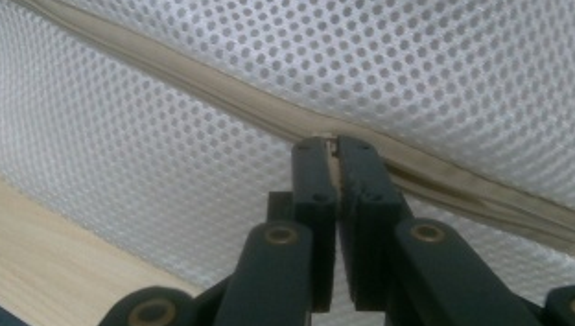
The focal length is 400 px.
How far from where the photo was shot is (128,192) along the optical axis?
0.144m

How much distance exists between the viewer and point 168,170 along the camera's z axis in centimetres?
13.1

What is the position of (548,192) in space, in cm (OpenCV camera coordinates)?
(6.7, 0.8, 10.2)

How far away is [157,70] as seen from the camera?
125 millimetres

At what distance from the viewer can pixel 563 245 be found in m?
0.107

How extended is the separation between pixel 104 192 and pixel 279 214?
9.3cm

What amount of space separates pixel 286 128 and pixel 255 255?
5.1 cm

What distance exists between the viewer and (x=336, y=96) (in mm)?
104

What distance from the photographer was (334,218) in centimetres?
7.8

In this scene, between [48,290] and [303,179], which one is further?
[48,290]

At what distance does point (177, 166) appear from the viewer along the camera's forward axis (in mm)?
129

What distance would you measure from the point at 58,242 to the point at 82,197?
6.3 centimetres

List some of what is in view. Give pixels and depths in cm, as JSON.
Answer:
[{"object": "zipper", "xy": [253, 109], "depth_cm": 11.3}]

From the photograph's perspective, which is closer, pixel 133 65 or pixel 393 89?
pixel 393 89

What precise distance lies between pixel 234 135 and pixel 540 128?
0.079 metres

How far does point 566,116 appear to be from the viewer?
0.097 meters

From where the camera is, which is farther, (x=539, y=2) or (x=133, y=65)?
(x=133, y=65)

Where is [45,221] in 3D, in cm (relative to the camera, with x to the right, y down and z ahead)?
(-12.3, 3.0, 20.5)
